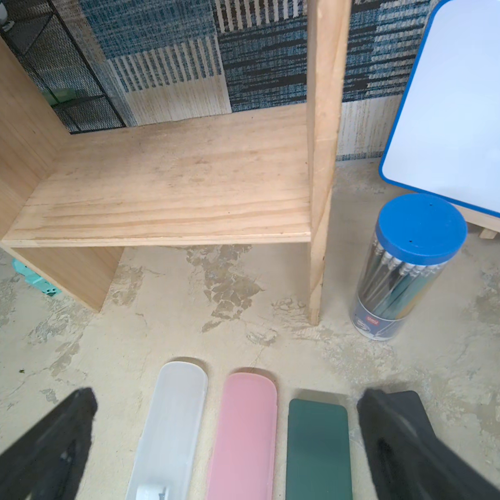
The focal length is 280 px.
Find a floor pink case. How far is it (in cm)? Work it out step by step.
Location: (241, 466)
Edge pixels: (216, 435), (275, 439)
Size in the image = √((275 - 216)² + (439 - 435)²) = 59 px
True size ≈ 7.7 cm
Distance from the camera = focal length × true size / size in the image = 280 × 7.7 / 59 = 36.5 cm
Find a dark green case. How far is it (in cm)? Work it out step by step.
Location: (319, 459)
Edge pixels: (287, 449), (349, 449)
Size in the image = 349 - 287 = 62 px
True size ≈ 7.1 cm
Distance from the camera = focal length × true size / size in the image = 280 × 7.1 / 62 = 32.1 cm
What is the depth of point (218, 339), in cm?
44.6
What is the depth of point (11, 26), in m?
0.438
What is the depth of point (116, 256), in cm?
57.1
